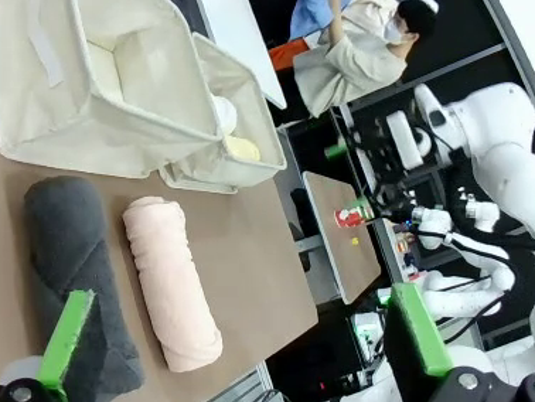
Panning which way, left or right, would be a mistake if you want the dark grey towel at column 75, row 251 centred in the shot?
right
After a horizontal flip (left swapped with right), which half of the image would the part of the dark grey towel at column 75, row 251 be in, right or left?
right
